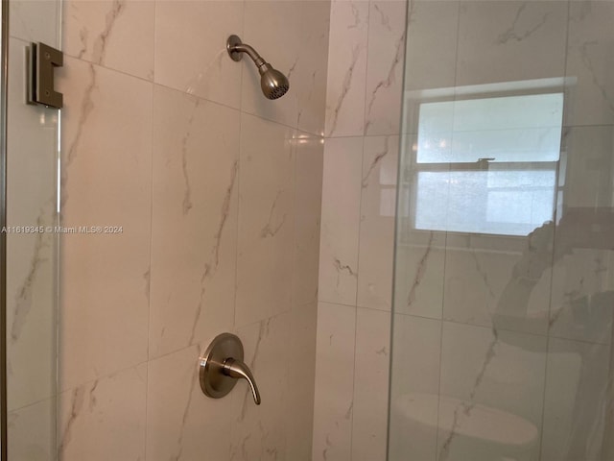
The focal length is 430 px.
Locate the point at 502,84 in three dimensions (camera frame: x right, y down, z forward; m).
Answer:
(0.53, -0.40, 1.18)

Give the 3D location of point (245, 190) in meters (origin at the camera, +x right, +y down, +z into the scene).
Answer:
(-0.18, -0.12, 1.26)

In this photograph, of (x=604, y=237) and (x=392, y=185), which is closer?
(x=604, y=237)

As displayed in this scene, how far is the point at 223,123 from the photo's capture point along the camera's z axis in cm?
116

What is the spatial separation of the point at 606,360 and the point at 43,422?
4.30 ft

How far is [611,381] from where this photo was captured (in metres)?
1.13

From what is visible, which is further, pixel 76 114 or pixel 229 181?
pixel 229 181

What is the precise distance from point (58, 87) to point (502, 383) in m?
1.31

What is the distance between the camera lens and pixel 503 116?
3.85ft

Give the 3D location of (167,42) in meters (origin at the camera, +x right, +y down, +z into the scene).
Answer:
(-0.32, -0.43, 0.98)

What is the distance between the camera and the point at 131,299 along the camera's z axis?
94 centimetres

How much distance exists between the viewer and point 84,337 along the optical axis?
2.79 feet

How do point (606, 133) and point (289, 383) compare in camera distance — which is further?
point (289, 383)

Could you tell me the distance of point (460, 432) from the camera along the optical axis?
131 centimetres

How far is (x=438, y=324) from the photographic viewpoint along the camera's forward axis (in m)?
1.31

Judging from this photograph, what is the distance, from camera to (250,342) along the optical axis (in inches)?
52.7

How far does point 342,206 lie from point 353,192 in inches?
2.7

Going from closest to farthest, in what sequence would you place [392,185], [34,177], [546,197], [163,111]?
[34,177]
[163,111]
[546,197]
[392,185]

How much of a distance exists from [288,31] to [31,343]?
3.81ft

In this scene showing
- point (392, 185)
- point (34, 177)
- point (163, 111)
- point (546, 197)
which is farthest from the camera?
point (392, 185)

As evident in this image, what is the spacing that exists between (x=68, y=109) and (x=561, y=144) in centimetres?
115

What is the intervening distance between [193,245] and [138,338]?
0.25m

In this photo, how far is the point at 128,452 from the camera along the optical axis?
3.14 ft
